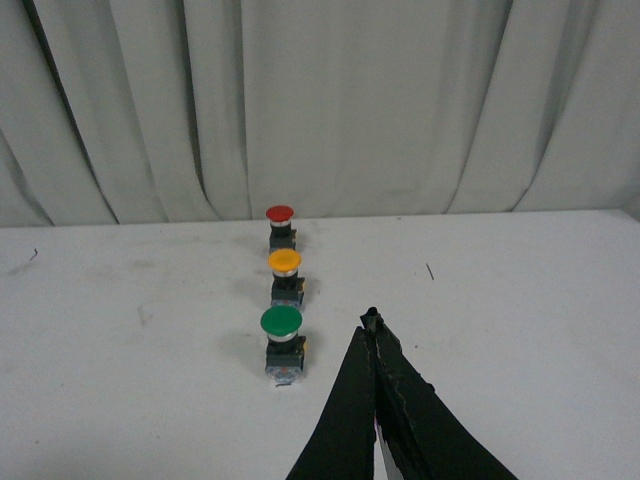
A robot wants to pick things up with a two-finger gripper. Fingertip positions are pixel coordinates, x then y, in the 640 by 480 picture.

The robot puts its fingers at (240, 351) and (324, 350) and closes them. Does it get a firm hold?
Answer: Yes

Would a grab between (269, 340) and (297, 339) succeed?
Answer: No

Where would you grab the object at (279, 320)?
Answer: [[252, 342], [313, 341]]

